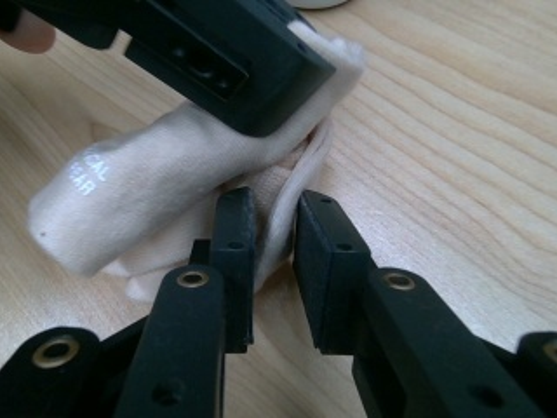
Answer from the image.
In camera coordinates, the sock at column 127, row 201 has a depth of 0.08 meters.
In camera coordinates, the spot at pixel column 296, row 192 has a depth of 0.10 meters.
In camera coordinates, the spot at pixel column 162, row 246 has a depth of 0.09 meters.
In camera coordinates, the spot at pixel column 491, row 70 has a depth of 0.15 meters.
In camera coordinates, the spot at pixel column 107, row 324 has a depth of 0.10 meters.
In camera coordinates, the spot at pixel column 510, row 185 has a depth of 0.13 meters.
